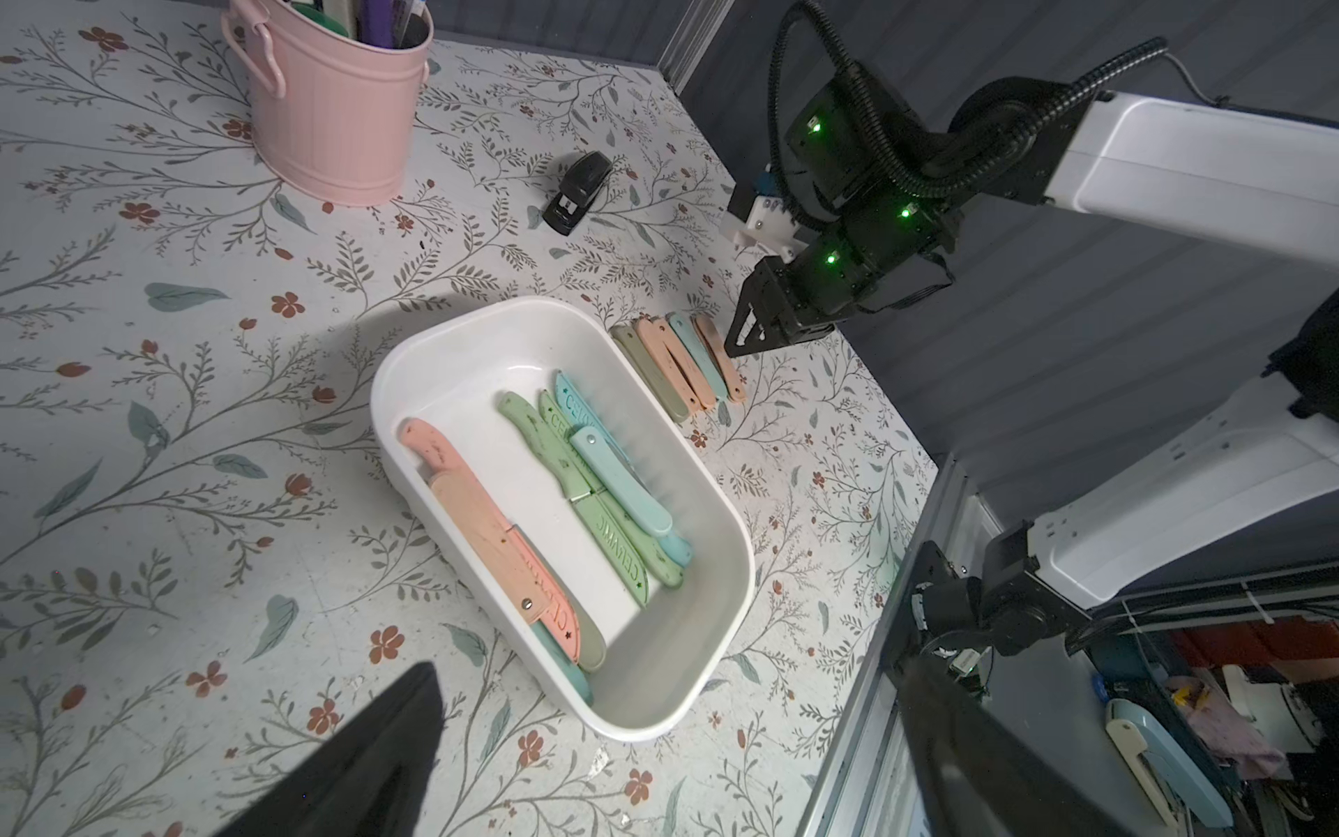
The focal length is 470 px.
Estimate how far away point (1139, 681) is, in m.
0.647
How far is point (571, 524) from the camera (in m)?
0.332
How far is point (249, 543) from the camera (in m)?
0.234
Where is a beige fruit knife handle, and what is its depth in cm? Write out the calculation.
Location: (704, 323)
Opposite edges: (699, 314), (742, 402)
Apparent span = sqrt((742 - 699)**2 + (402 - 314)**2) = 98 px
Real span ~ 10.2 cm
Distance from the camera = focal length * real span / apparent span = 470 * 10.2 / 98 = 48.9 cm
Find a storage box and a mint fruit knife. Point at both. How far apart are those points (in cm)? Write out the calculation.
Storage box: pixel (443, 379), depth ~ 30.7 cm
Mint fruit knife: pixel (546, 446), depth ~ 33.5 cm
Gap in the image plane ~ 7.3 cm
Depth gap = 33.5 - 30.7 = 2.8 cm
Straight-line distance = sqrt(gap in the image plane**2 + depth gap**2) = sqrt(7.3**2 + 2.8**2) = 7.8 cm
